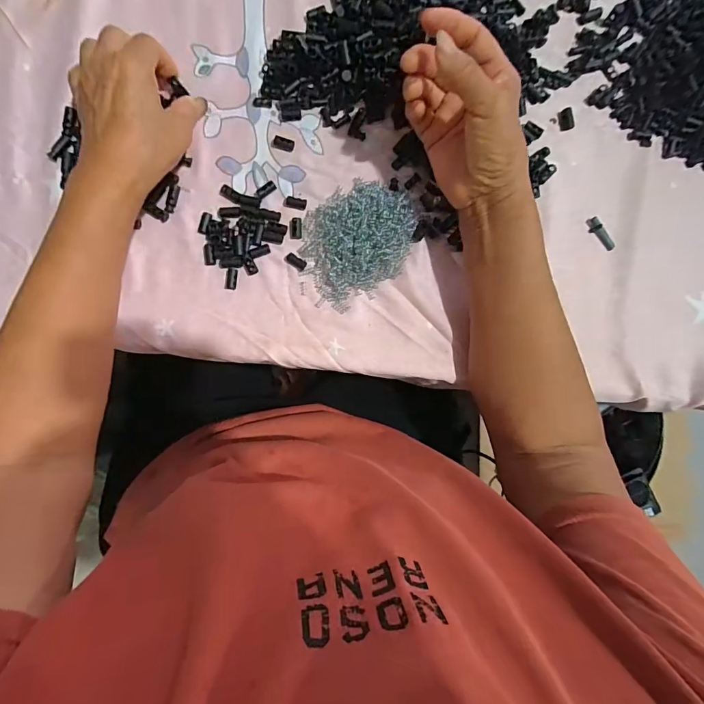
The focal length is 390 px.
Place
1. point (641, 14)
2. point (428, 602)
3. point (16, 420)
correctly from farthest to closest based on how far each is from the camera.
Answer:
1. point (641, 14)
2. point (16, 420)
3. point (428, 602)

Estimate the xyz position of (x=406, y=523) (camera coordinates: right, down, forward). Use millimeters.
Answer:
(36, 113, 259)

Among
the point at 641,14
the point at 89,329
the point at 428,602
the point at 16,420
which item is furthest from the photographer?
the point at 641,14

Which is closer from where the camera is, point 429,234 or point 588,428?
point 588,428

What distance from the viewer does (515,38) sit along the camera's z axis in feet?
1.18

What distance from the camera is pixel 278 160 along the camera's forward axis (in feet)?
1.22

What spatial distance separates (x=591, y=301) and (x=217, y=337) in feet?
1.17

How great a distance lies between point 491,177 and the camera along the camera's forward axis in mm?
292

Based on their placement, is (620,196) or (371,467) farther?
(620,196)

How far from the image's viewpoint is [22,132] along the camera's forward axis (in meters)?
0.36

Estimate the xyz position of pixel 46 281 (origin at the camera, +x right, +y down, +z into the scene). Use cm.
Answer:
(-21.4, -4.9, 27.7)

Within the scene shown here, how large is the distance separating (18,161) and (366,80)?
1.068 ft

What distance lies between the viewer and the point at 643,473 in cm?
57.1

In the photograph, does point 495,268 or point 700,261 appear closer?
point 495,268

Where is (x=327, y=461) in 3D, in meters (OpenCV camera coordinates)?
(-0.021, 0.092, 0.331)

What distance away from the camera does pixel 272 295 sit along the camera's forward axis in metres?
0.37

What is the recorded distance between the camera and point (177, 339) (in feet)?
1.20

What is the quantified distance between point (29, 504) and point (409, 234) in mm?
341

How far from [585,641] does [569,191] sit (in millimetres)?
363

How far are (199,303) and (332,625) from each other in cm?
28.2

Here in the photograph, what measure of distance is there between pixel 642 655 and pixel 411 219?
0.33 metres

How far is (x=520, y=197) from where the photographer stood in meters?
0.30

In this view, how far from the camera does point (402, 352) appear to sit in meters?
0.37
